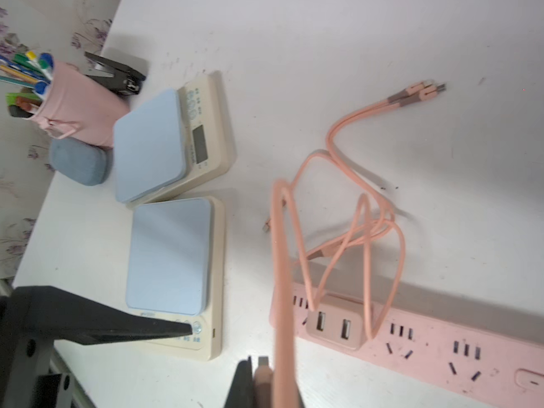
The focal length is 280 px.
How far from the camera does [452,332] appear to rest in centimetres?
20.7

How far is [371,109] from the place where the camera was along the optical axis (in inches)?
11.52

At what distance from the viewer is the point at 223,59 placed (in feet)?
1.309

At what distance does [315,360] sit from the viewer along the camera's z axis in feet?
0.881

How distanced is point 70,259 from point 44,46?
37.9cm

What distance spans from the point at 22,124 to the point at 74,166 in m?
0.192

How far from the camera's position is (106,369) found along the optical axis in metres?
0.384

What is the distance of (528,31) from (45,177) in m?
0.784

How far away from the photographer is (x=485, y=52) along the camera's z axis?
0.860 feet

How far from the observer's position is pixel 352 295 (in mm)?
266

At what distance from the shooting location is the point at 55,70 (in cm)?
36.9

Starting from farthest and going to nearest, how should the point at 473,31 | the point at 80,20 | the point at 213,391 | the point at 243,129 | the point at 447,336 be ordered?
1. the point at 80,20
2. the point at 243,129
3. the point at 213,391
4. the point at 473,31
5. the point at 447,336

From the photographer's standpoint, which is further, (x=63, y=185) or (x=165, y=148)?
(x=63, y=185)

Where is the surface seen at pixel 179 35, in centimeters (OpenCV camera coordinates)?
(-14.8, -24.8, 45.2)

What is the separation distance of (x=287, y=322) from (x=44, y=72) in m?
0.457

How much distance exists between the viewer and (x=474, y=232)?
0.778 ft

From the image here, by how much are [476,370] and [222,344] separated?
23.4 cm

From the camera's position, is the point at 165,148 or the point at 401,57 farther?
the point at 165,148

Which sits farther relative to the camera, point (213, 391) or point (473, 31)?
point (213, 391)

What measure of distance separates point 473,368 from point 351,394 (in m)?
0.102

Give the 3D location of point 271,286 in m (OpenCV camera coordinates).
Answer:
(0.000, 0.084, 0.302)

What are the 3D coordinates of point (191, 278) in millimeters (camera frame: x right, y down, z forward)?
(-90, 78, 308)

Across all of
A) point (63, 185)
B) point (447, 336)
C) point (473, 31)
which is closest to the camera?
point (447, 336)
